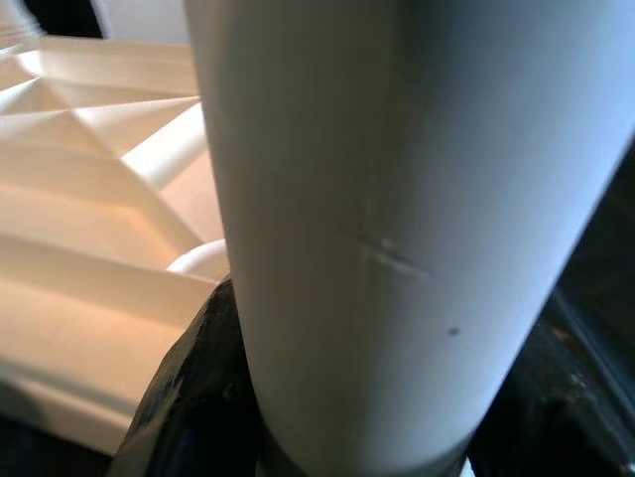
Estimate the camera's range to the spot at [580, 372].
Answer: Depth: 56 millimeters.
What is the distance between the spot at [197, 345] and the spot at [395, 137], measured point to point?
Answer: Close to 44 millimeters.
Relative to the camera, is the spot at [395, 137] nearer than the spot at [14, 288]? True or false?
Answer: true
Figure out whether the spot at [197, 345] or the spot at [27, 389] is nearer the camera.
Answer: It's the spot at [197, 345].
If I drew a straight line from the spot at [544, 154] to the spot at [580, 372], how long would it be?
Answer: 33 millimeters
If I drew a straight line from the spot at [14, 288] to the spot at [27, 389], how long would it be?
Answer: Estimated: 46 millimeters.
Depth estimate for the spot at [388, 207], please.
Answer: Maybe 46 millimeters.
